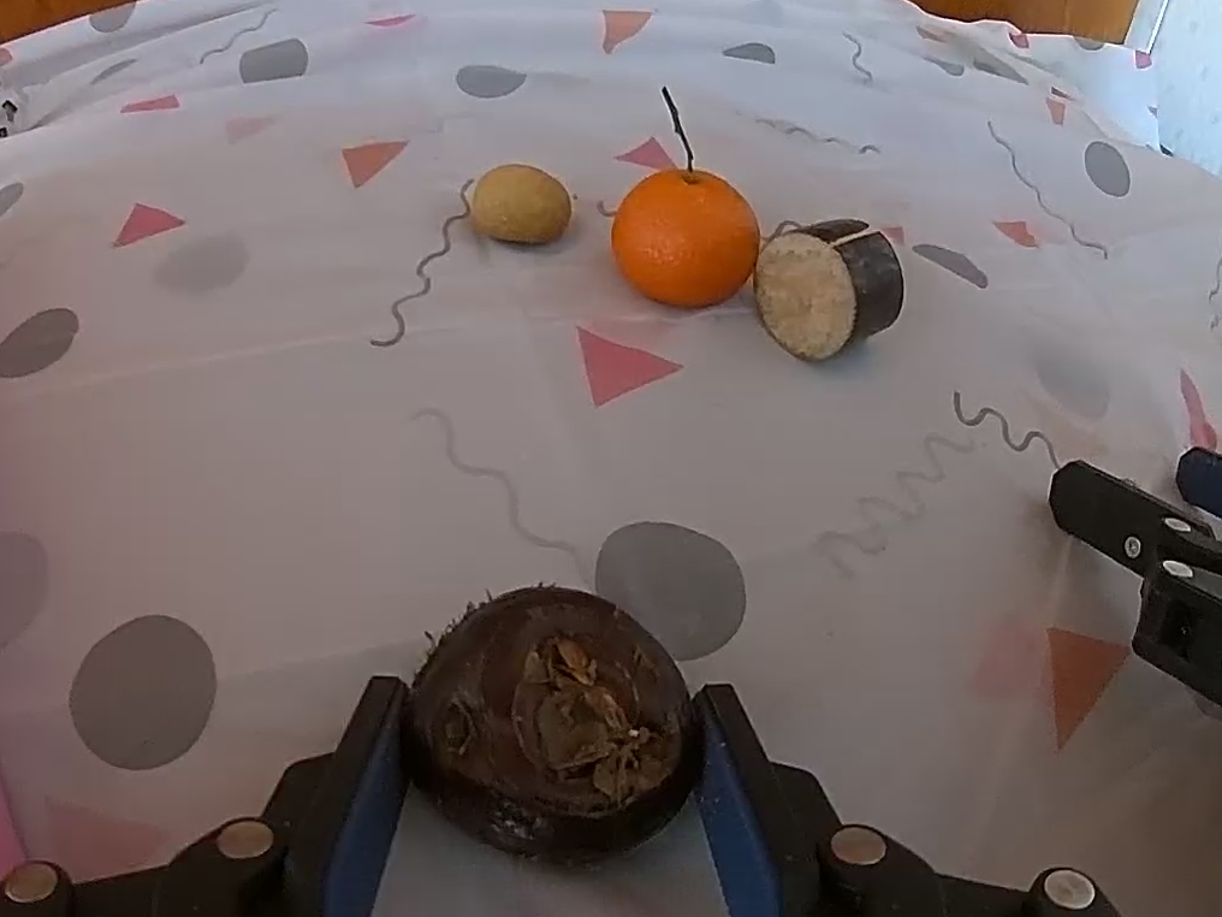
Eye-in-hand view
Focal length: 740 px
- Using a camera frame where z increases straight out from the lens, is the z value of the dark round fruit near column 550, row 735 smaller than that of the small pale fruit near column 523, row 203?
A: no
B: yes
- B
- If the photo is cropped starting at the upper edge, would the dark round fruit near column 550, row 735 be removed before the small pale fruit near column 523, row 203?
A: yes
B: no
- B
